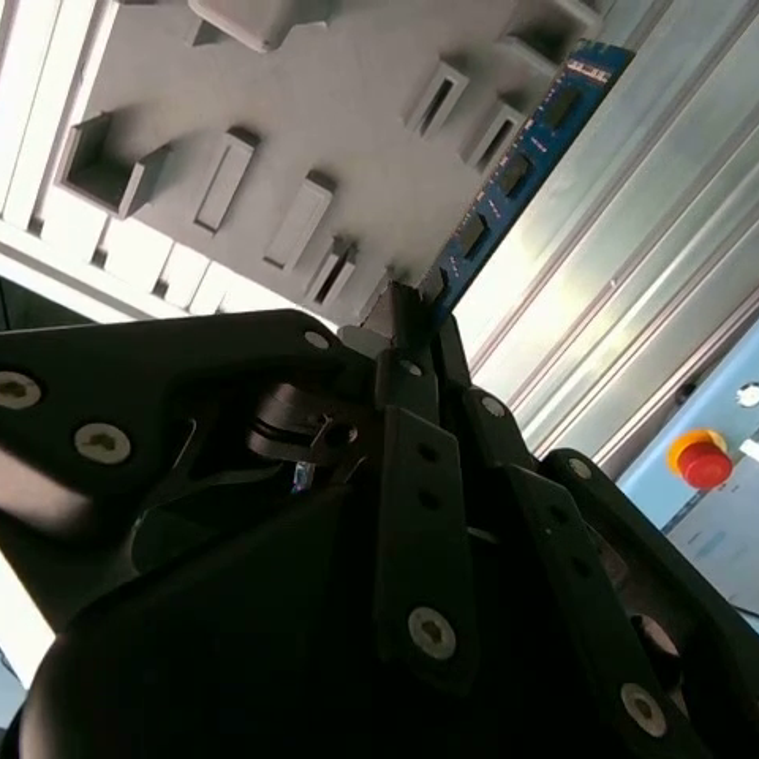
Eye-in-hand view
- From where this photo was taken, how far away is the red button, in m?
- Somewhere near 0.38 meters.
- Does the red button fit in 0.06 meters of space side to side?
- Yes.
